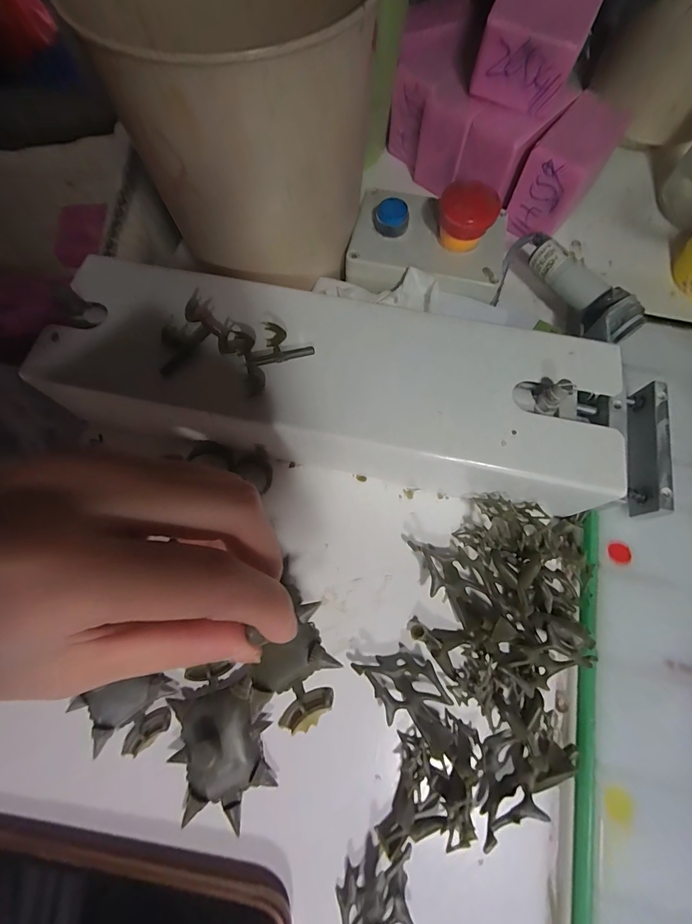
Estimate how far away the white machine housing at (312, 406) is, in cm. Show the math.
Edge pixels: (37, 339), (625, 440)
Actual span ≈ 28.8 cm
Span in the image = √((625 − 37)² + (440 − 339)²) = 597 px
Focal length ≈ 370 px
Distance = focal length × actual span ÷ span in the image = 370 × 28.8 ÷ 597 = 17.8 cm
